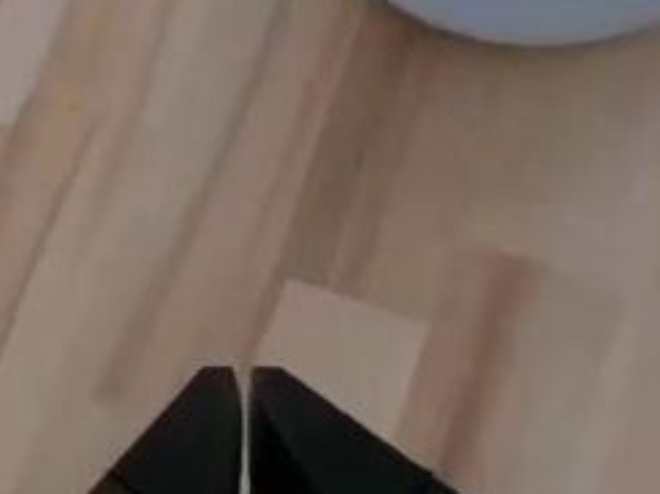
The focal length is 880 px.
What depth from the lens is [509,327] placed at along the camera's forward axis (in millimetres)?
245

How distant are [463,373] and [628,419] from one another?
0.04 metres

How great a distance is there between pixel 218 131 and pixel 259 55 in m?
0.03

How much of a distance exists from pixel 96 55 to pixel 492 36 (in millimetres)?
117

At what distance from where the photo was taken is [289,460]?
0.08m

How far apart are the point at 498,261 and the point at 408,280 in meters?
0.02

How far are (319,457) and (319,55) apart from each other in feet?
0.66

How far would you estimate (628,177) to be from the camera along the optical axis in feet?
0.84

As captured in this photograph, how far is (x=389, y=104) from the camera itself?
26.2 cm

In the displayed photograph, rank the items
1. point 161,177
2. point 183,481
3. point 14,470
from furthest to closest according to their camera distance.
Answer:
1. point 161,177
2. point 14,470
3. point 183,481

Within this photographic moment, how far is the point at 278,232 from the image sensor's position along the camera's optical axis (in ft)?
0.83

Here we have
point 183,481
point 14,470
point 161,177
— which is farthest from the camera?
point 161,177

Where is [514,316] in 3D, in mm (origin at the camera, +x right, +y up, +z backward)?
(48, -19, -246)

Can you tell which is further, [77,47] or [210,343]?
[77,47]

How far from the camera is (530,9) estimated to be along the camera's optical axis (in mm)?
216

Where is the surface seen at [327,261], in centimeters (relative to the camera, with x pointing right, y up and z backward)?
(-0.2, -0.4, -25.0)

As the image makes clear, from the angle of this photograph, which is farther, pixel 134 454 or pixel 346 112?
pixel 346 112

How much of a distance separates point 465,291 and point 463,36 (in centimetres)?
7.6

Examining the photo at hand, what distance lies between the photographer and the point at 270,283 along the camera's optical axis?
0.814ft

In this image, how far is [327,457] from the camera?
0.263 ft

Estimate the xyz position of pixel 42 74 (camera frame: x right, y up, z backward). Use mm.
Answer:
(-90, 54, -266)

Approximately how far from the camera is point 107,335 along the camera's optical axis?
0.801ft

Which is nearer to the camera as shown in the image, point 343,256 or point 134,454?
point 134,454
